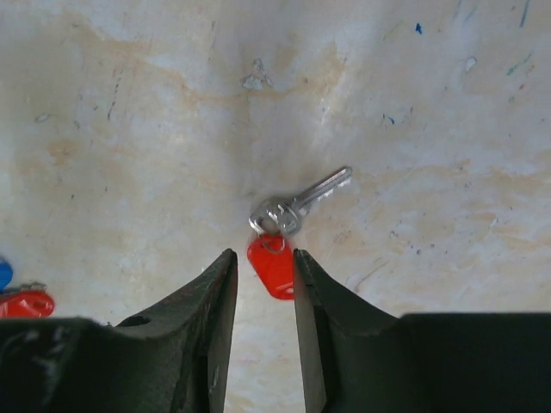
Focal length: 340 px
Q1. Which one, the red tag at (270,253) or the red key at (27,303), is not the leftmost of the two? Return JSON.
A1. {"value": "the red tag"}

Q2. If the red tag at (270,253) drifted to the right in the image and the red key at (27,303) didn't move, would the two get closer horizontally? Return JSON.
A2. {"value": "no"}

